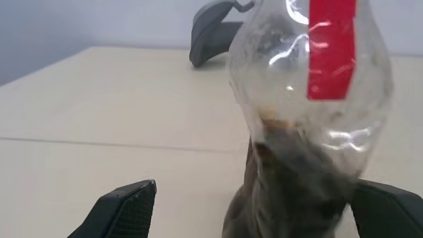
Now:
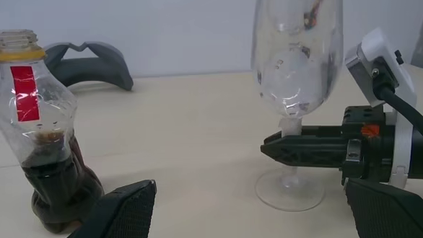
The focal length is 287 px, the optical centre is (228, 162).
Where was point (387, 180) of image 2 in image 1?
out of view
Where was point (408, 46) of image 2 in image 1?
out of view
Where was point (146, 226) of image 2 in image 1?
on the gripper
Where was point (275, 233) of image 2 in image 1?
out of view
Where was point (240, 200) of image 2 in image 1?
out of view
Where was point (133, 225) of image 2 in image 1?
on the gripper
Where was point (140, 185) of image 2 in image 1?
on the gripper
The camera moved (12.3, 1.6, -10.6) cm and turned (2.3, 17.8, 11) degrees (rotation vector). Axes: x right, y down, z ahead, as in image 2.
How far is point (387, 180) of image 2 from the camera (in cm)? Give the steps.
Match in image 1: out of view, so can't triangulate
Estimated depth ~ 22.5 cm
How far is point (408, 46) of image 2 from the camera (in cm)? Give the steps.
Match in image 1: out of view, so can't triangulate
Estimated depth ~ 89.4 cm
